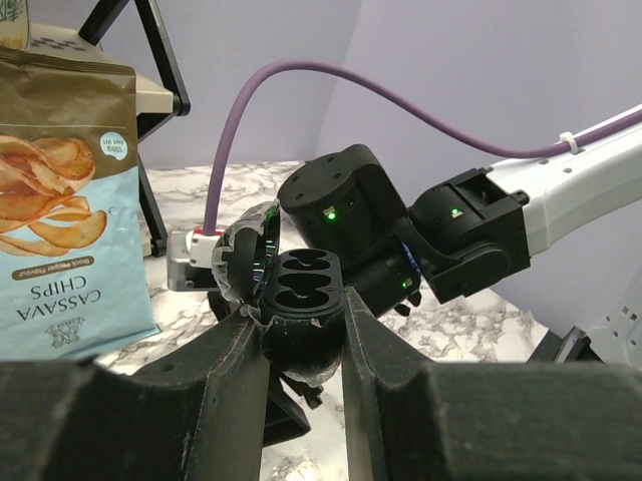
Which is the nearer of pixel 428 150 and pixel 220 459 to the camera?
pixel 220 459

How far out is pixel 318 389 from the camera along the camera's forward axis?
29.2 centimetres

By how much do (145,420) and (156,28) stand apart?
1.630 feet

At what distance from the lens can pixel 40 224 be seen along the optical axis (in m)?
0.33

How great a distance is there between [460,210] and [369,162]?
8.1 centimetres

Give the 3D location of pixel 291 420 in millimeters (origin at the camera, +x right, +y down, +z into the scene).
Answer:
(-24, 132, 294)

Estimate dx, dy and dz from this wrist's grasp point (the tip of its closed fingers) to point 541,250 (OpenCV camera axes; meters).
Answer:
(0.159, -0.015, 0.125)

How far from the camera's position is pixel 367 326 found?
0.332 ft

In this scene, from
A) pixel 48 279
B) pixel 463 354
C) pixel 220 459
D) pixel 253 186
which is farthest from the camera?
pixel 253 186

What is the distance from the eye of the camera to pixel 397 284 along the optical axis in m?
0.28

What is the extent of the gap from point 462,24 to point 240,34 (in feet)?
1.43

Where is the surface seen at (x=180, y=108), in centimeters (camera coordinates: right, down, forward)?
(-16.5, -15.7, 44.8)

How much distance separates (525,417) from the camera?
0.102ft

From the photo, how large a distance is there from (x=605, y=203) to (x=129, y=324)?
1.432 ft

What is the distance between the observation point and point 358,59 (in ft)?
3.09

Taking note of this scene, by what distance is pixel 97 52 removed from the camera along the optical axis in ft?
1.62

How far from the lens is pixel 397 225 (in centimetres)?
25.7

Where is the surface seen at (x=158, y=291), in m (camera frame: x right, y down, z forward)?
(-0.210, 0.059, 0.500)

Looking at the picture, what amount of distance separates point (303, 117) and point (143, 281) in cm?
68.9

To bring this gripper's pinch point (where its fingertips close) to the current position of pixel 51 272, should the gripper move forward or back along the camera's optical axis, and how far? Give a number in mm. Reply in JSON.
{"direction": "forward", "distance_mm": 186}

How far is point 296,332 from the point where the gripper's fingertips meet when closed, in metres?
0.05

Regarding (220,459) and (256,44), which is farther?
(256,44)

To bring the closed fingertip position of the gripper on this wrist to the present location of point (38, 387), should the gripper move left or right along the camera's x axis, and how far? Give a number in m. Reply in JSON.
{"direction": "left", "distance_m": 0.018}

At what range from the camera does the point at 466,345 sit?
2.009 ft

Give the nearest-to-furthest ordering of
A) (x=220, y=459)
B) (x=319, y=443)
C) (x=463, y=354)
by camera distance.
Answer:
(x=220, y=459)
(x=319, y=443)
(x=463, y=354)

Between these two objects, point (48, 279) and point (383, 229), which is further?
point (48, 279)

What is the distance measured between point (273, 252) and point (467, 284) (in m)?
0.18
